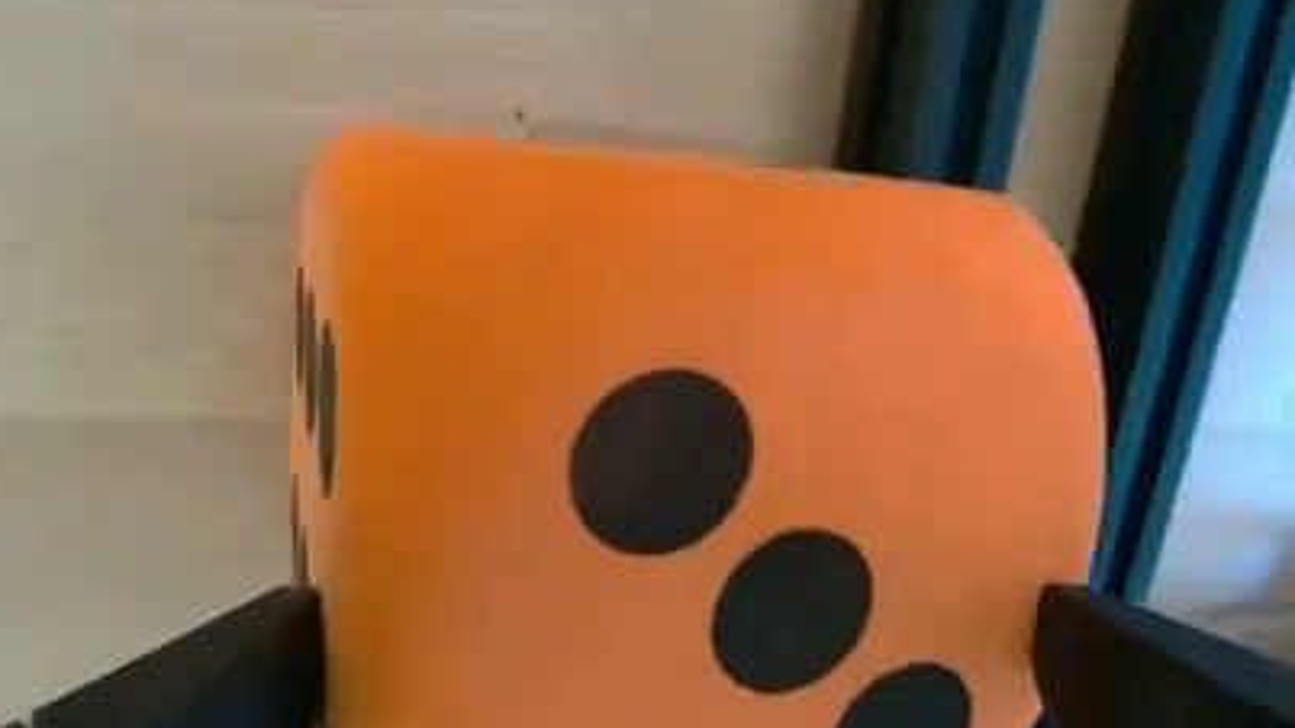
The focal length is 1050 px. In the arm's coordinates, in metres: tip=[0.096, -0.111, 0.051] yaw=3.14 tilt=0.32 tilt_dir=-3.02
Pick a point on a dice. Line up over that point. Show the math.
Dice: at (697, 410)
Going straight down, the gripper lands at: (698, 638)
Gap right in the image ≈ -0.003 m
Gap up in the image ≈ 0.026 m
Image right, in the arm's axes = (cos(yaw), sin(yaw)) = (cos(3.14), sin(3.14)) = (-1.000, 0.002)
Image up, in the arm's axes = (-sin(yaw), cos(yaw)) = (-0.002, -1.000)
Move = gap right × image right + gap up × image up = -0.003 × (-1.000, 0.002) + 0.026 × (-0.002, -1.000) = (0.003, -0.026) m
Goal = tip + move = (0.096, -0.111) + (0.003, -0.026) = (0.099, -0.137) m
Length of the move = √(0.003² + (-0.026)²) = 0.026 m
Already lined up (within 0.02 m)? 0.026 ≥ 0.02, so no
